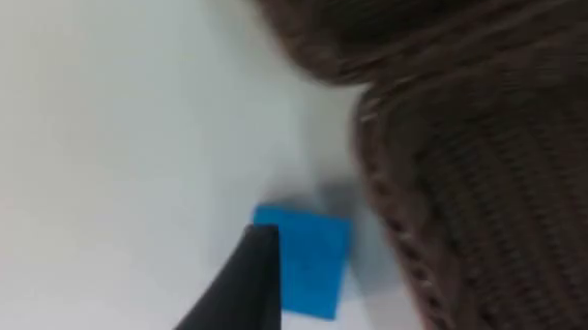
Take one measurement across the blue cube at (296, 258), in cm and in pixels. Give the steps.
Physical span ≈ 4.6 cm
Endpoints: (286, 310), (305, 213)
Span in pixels = √((305 − 286)² + (310 − 213)²) = 99 px
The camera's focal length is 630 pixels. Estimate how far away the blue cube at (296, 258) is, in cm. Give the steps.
Depth = focal length × physical span / span in pixels = 630 × 4.6 / 99 = 29.3 cm
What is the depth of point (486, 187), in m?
0.355
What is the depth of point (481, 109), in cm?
35.9
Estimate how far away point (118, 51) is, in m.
0.377
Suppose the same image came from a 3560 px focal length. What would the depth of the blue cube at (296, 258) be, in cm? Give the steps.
Depth = focal length × physical span / span in pixels = 3560 × 4.6 / 99 = 165.4 cm
